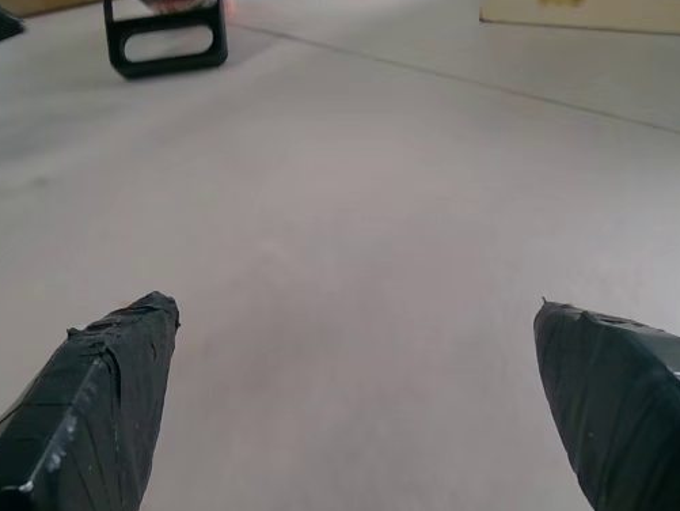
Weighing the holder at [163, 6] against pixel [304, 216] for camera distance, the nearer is pixel [304, 216].
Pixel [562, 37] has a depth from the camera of 32.5 cm.
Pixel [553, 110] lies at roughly 25.9 cm from the camera.
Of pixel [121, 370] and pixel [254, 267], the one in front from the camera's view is pixel [121, 370].
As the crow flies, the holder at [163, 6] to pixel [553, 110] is 27.0 cm.
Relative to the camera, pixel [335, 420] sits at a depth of 13.7 cm.
